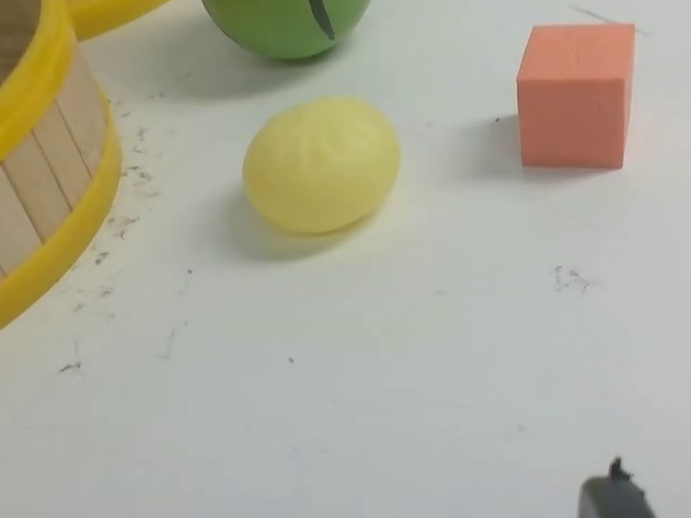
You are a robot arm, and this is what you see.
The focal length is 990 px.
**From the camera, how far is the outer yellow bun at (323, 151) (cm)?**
31.0 centimetres

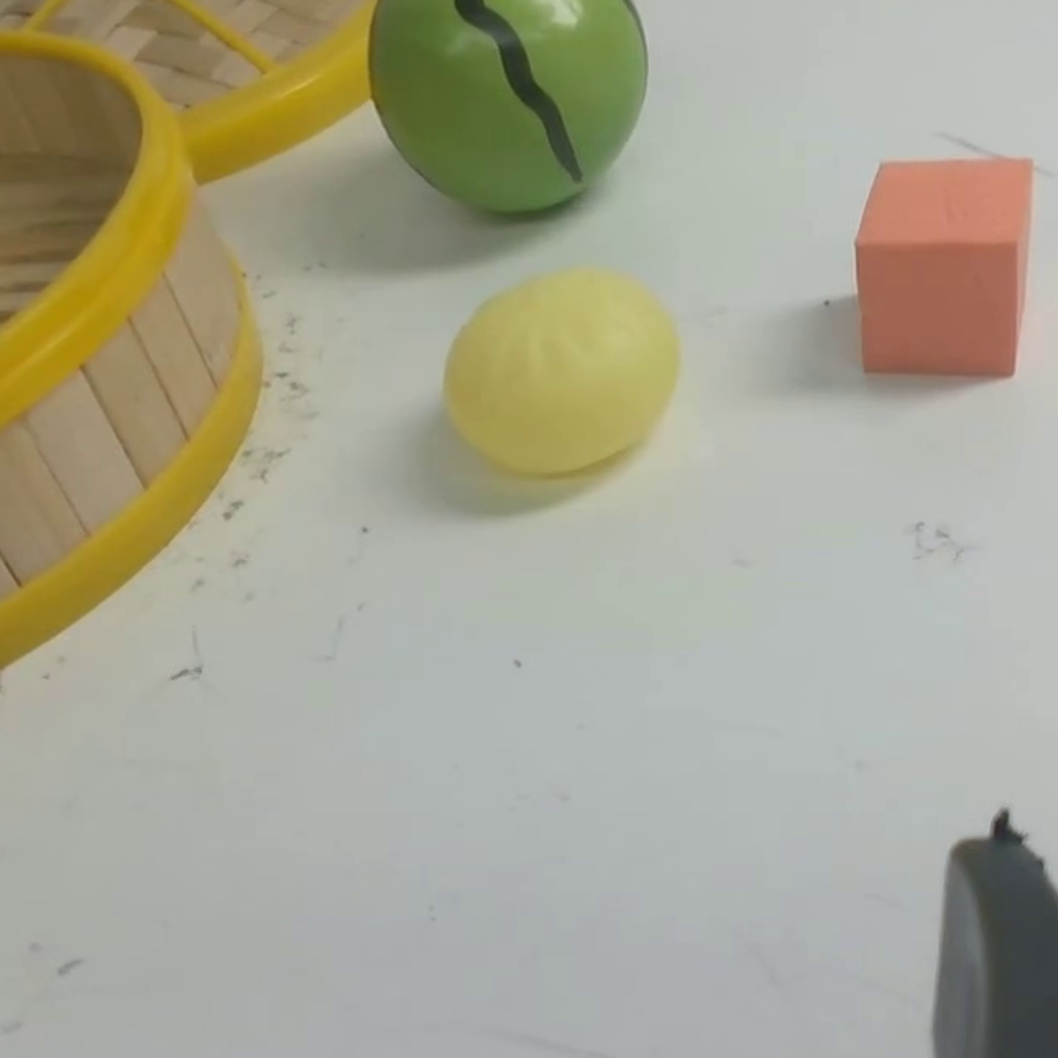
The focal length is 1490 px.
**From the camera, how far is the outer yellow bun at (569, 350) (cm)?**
31.0 centimetres

